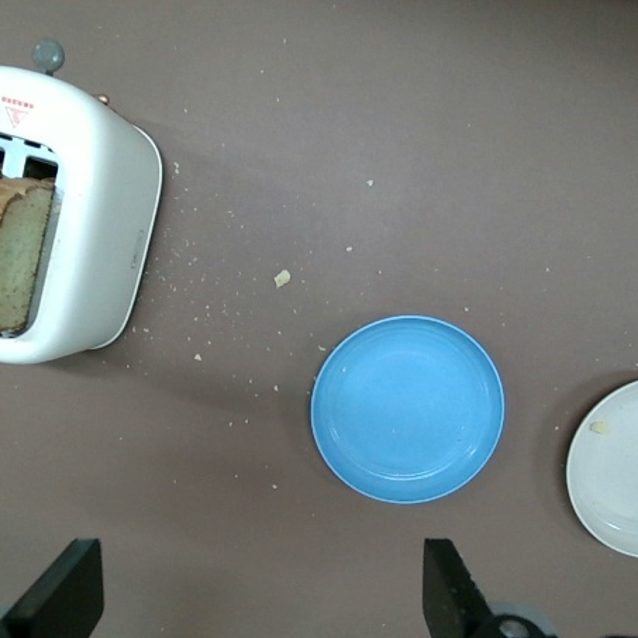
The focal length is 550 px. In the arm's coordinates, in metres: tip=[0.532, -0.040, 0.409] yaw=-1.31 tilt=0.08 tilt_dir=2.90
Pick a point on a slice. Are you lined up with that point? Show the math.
Slice: at (10, 211)
Going straight down, the gripper lands at: (304, 342)
Error right in the picture ≈ -0.183 m
Error up in the picture ≈ 0.119 m
Picture right, in the arm's axes = (cos(yaw), sin(yaw)) = (cos(-1.31), sin(-1.31)) = (0.258, -0.966)
Picture up, in the arm's axes = (-sin(yaw), cos(yaw)) = (0.966, 0.258)
Move = error right * picture right + error up * picture up = -0.183 * (0.258, -0.966) + 0.119 * (0.966, 0.258) = (0.068, 0.207) m
Target = tip + move = (0.532, -0.040) + (0.068, 0.207) = (0.600, 0.167) m
Length of the move = sqrt(0.068^2 + 0.207^2) = 0.218 m
Lined up (within 0.02 m)? 0.218 >= 0.02, so no
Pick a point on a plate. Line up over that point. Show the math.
Plate: at (409, 393)
Going straight down, the gripper lands at: (304, 342)
Error right in the picture ≈ 0.109 m
Error up in the picture ≈ -0.055 m
Picture right, in the arm's axes = (cos(yaw), sin(yaw)) = (cos(-1.31), sin(-1.31)) = (0.258, -0.966)
Picture up, in the arm's axes = (-sin(yaw), cos(yaw)) = (0.966, 0.258)
Move = error right * picture right + error up * picture up = 0.109 * (0.258, -0.966) + (-0.055) * (0.966, 0.258) = (-0.025, -0.119) m
Target = tip + move = (0.532, -0.040) + (-0.025, -0.119) = (0.507, -0.159) m
Length of the move = sqrt((-0.025)^2 + (-0.119)^2) = 0.122 m
Lined up already (within 0.02 m)? 0.122 >= 0.02, so no
